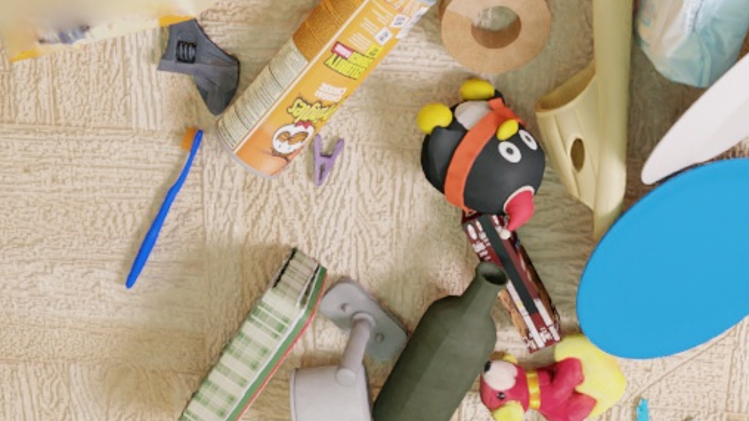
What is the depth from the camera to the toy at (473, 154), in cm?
117.0
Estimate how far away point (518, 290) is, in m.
1.219
